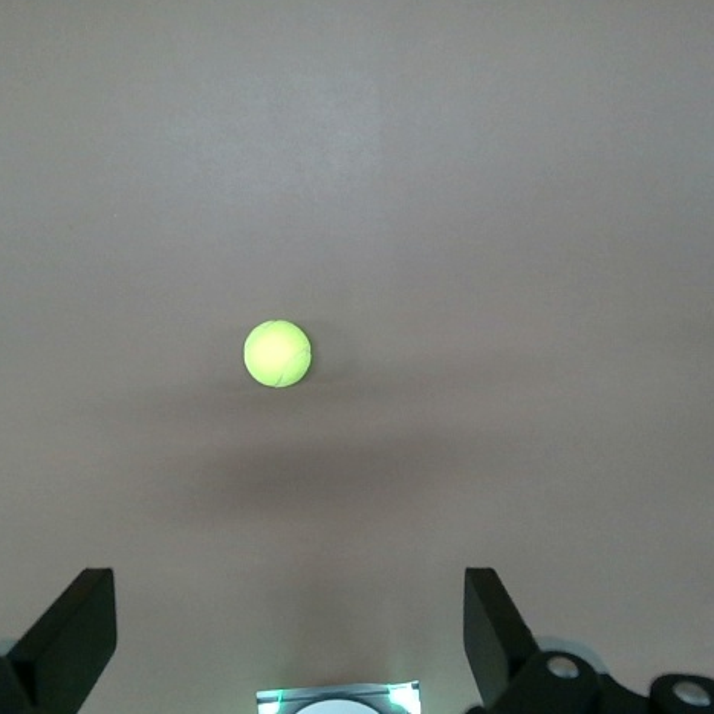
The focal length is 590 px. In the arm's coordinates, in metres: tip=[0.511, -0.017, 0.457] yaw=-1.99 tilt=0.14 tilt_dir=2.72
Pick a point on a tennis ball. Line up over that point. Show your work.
Tennis ball: pixel (279, 346)
Going straight down, the gripper lands at: (319, 315)
Error right in the image ≈ -0.038 m
Error up in the image ≈ -0.021 m
Image right, in the arm's axes = (cos(yaw), sin(yaw)) = (cos(-1.99), sin(-1.99)) = (-0.407, -0.913)
Image up, in the arm's axes = (-sin(yaw), cos(yaw)) = (0.913, -0.407)
Move = error right × image right + error up × image up = -0.038 × (-0.407, -0.913) + (-0.021) × (0.913, -0.407) = (-0.004, 0.043) m
Goal = tip + move = (0.511, -0.017) + (-0.004, 0.043) = (0.507, 0.026) m
Distance to move = √((-0.004)² + 0.043²) = 0.043 m
Lined up before moving (within 0.02 m)? 0.043 ≥ 0.02, so no
